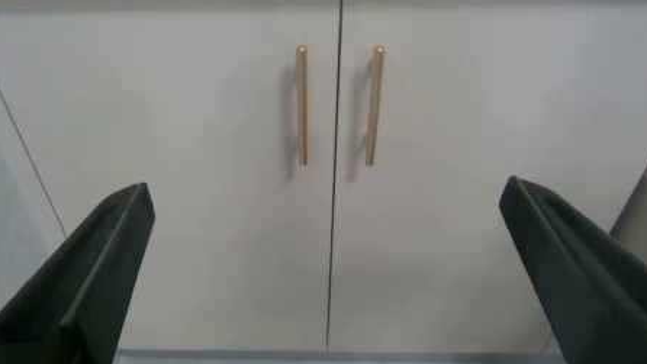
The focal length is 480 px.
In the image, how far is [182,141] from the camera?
0.58 meters

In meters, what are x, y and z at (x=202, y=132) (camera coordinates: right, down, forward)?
(-0.149, -0.060, 0.578)

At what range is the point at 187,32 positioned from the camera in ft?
1.65

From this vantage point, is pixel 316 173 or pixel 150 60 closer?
pixel 150 60

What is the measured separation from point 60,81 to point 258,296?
1.431ft

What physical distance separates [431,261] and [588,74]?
328 millimetres

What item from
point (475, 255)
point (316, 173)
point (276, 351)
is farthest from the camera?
point (276, 351)

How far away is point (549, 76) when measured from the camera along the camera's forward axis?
1.777 ft

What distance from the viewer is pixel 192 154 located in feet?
1.96

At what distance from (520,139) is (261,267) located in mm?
405

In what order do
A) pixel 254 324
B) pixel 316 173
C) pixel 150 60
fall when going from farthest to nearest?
1. pixel 254 324
2. pixel 316 173
3. pixel 150 60

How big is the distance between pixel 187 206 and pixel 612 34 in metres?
0.54

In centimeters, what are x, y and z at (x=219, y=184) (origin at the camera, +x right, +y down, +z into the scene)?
(-13.9, 0.4, 62.8)

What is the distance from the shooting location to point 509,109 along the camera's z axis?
0.57m

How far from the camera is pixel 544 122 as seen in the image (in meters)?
0.58

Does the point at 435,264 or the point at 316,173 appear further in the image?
the point at 435,264

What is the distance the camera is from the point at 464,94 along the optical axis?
555 mm

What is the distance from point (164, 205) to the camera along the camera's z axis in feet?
2.12

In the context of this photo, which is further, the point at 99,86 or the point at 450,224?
the point at 450,224

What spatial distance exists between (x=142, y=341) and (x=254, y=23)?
631mm

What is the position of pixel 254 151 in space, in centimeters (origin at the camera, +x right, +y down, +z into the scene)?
(-8.8, -3.8, 59.7)

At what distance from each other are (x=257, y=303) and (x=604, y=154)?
548 mm

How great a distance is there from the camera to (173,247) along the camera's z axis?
27.46 inches
